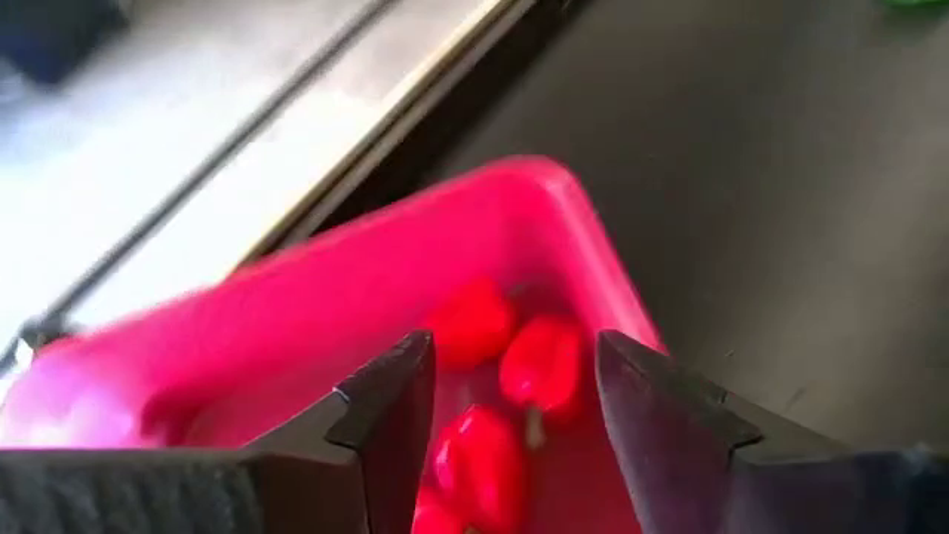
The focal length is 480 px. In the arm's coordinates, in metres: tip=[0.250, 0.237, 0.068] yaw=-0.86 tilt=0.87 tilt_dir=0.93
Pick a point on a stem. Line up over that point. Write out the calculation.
Stem: at (536, 436)
Spot straight below the gripper: (551, 406)
Offset right in the picture ≈ -0.007 m
Offset up in the picture ≈ -0.007 m
Picture right, in the arm's axes = (cos(yaw), sin(yaw)) = (cos(-0.86), sin(-0.86)) = (0.652, -0.758)
Picture up, in the arm's axes = (-sin(yaw), cos(yaw)) = (0.758, 0.652)
Move = offset right * picture right + offset up * picture up = -0.007 * (0.652, -0.758) + (-0.007) * (0.758, 0.652) = (-0.010, 0.001) m
Target = tip + move = (0.250, 0.237) + (-0.010, 0.001) = (0.240, 0.238) m
Distance to move = sqrt((-0.010)^2 + 0.001^2) = 0.010 m
Already lined up (within 0.02 m)? 0.010 < 0.02, so yes
